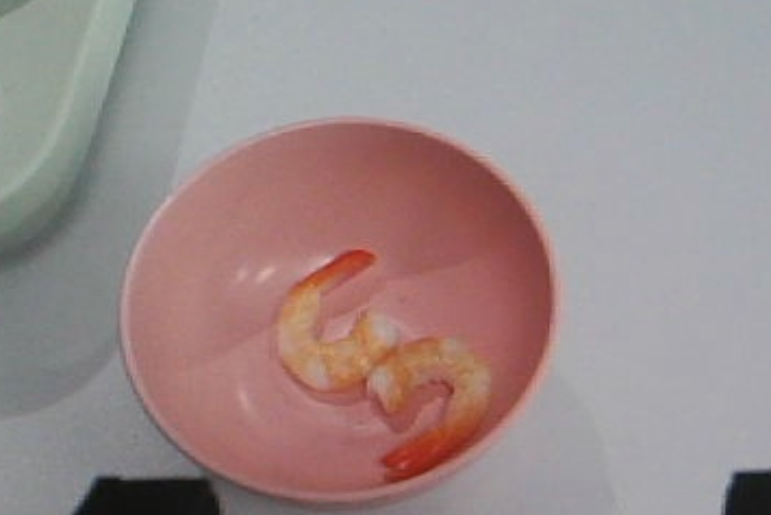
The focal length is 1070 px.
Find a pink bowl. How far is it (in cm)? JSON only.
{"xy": [309, 192], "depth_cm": 37.5}
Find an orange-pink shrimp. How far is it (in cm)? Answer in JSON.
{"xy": [322, 363], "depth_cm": 37.0}
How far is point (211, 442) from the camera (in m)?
0.335
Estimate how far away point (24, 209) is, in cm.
35.9
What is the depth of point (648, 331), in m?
0.394
